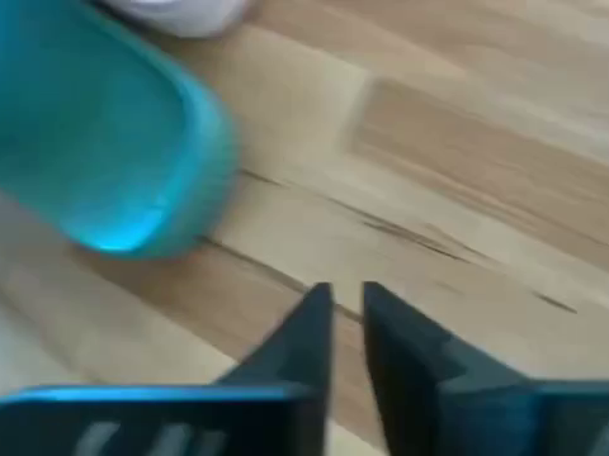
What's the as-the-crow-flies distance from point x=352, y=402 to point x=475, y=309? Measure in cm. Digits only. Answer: 6.1
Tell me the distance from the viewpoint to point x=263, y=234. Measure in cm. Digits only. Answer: 17.4
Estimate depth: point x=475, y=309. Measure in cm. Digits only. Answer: 15.2
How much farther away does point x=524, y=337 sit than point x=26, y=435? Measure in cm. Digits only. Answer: 11.1
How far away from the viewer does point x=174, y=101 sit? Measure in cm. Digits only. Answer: 17.6
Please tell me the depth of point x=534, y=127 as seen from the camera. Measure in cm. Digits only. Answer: 14.6
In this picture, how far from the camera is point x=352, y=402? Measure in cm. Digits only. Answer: 16.5
